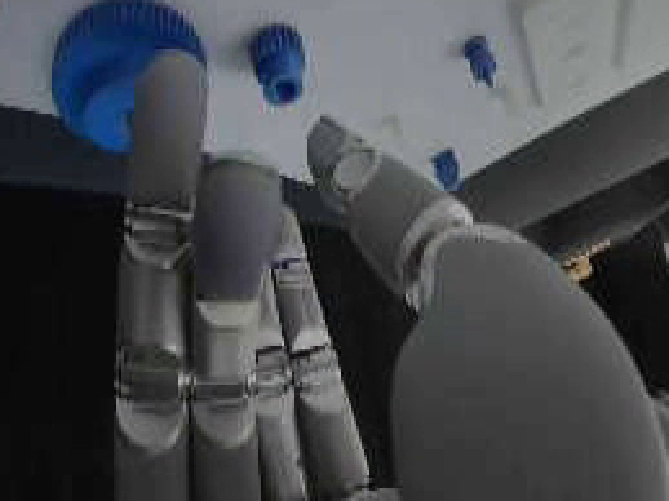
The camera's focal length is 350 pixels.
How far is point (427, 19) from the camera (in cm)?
13.6
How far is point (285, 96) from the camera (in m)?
0.126
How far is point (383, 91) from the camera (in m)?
0.175
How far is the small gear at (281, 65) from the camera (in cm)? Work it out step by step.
Actual span ≈ 2.7 cm
Endpoints: (268, 25), (293, 101)
Span in the image = sqrt((293 - 268)^2 + (101 - 25)^2) = 80 px
Depth = focal length * actual span / span in the image = 350 * 2.7 / 80 = 11.8 cm
